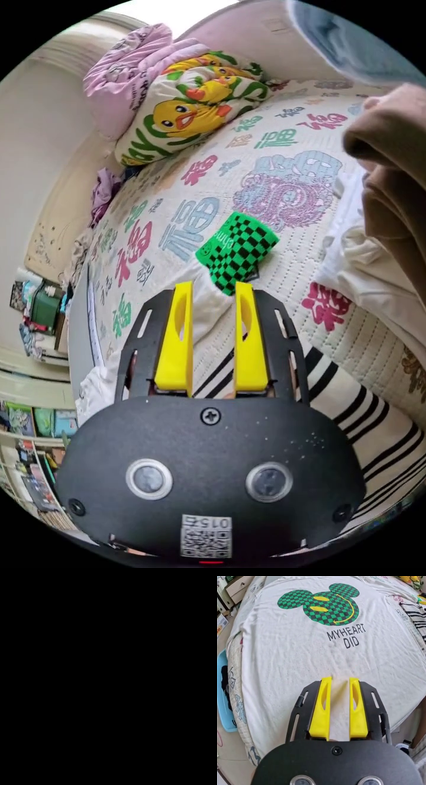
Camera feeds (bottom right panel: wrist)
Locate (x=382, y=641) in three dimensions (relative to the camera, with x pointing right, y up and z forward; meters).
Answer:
(0.157, 0.101, 0.199)

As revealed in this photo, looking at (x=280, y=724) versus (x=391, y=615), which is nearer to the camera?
(x=280, y=724)

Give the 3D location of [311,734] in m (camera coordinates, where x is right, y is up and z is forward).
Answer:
(-0.009, -0.040, 0.065)

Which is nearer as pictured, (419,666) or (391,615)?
(419,666)

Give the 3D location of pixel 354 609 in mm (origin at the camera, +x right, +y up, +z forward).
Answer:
(90, 212, 220)

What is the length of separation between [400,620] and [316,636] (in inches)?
12.90

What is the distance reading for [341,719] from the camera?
168 millimetres

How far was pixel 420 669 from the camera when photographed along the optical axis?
7.28 inches

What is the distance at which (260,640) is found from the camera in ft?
0.670

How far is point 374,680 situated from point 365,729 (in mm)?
151

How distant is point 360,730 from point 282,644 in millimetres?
218

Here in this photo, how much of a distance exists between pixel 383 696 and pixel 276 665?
0.781 feet

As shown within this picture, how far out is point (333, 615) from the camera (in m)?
0.214

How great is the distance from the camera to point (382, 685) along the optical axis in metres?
0.178

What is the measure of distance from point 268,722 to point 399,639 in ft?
1.314

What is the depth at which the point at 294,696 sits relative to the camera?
0.179 m

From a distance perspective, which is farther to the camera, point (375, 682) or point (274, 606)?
point (274, 606)

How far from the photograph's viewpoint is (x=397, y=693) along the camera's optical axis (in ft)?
0.569

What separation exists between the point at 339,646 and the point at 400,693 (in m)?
0.185

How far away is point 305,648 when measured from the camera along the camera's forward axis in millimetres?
197

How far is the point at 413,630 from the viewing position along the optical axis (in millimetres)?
228
